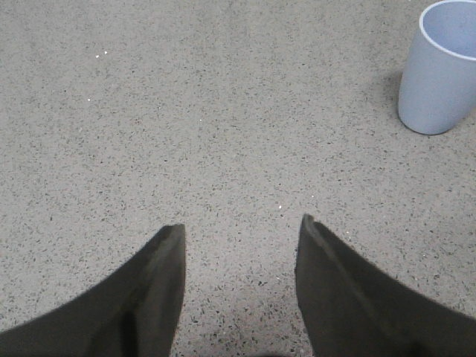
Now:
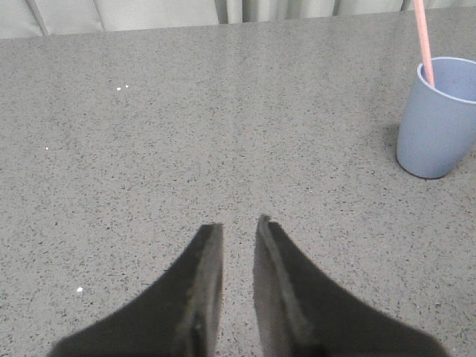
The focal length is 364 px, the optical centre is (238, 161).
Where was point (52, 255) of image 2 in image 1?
[51, 253]
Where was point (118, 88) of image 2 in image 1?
[97, 56]
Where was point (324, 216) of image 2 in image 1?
[321, 188]
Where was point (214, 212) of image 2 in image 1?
[208, 193]
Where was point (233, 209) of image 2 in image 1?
[228, 188]
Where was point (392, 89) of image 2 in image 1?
[395, 28]
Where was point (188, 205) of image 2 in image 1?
[181, 188]
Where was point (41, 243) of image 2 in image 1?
[38, 241]
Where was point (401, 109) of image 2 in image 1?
[405, 53]
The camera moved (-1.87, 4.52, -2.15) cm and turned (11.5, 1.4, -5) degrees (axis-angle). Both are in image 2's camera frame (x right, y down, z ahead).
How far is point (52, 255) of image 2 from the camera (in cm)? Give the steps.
In image 1: (51, 253)
Lens distortion: small
Corrected for the turn = (51, 253) rotated by (-11.5, -1.4, 5) degrees = (14, 319)
Disparity in y = 319 − 255 = 64 px
Pixels from centre = 319 − 161 = 158 px
Depth = (focal length × move down − pixels from centre × move ahead) / disparity = (364 × 4.52 − 158 × (-2.15)) / 64 = (1645.28 − (-339.7)) / 64 = 1984.98 / 64 = 31.0 cm
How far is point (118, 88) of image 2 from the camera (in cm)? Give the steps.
In image 1: (97, 56)
Lens distortion: small
Corrected for the turn = (97, 56) rotated by (-11.5, -1.4, 5) degrees = (99, 119)
Disparity in y = 119 − 88 = 31 px
Pixels from centre = 119 − 161 = -42 px
Depth = (focal length × move down − pixels from centre × move ahead) / disparity = (364 × 4.52 − (-42) × (-2.15)) / 31 = (1645.28 − 90.3) / 31 = 1554.98 / 31 = 50.2 cm
